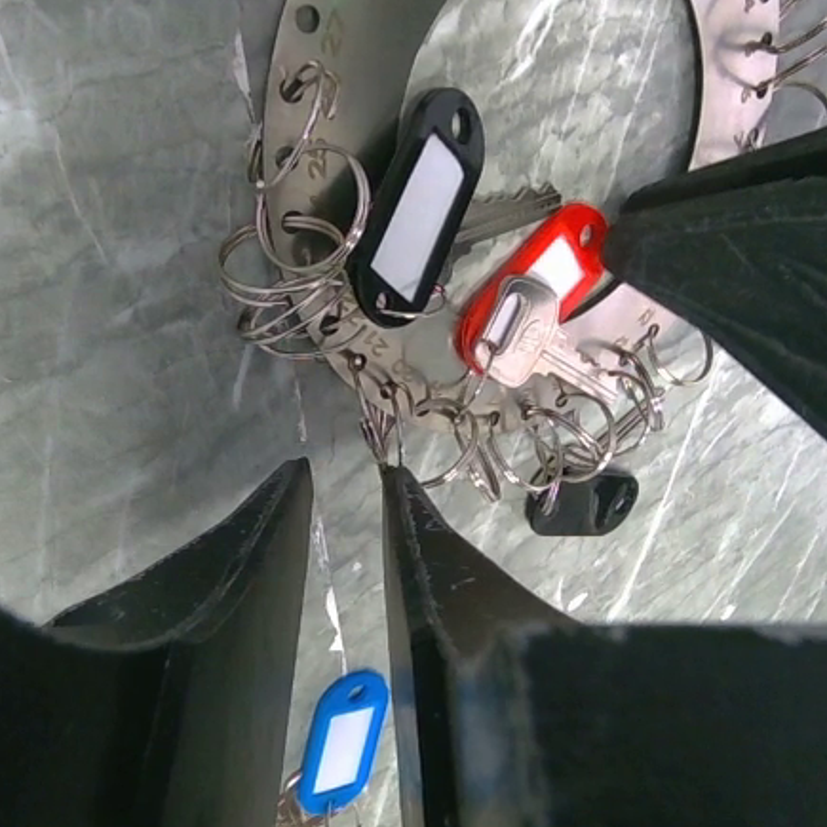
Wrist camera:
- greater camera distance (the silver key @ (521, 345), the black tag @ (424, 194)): silver key
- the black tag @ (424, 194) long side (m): 0.048
